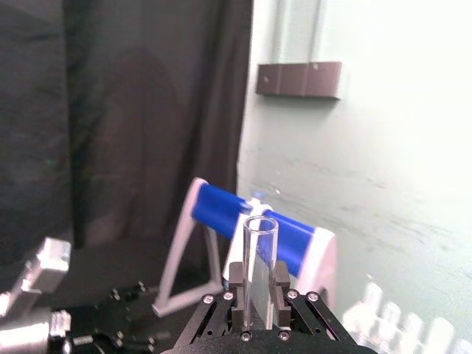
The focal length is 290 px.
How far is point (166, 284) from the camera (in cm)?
57.3
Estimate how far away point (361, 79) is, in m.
0.709
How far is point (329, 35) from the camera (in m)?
0.754
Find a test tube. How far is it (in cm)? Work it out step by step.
Pixel: (256, 267)
Opposite edges: (243, 273), (273, 273)
Size in pixels = 273 - 243 = 30 px
True size: about 1.4 cm
Distance = focal length * true size / size in pixels = 290 * 1.4 / 30 = 13.5 cm
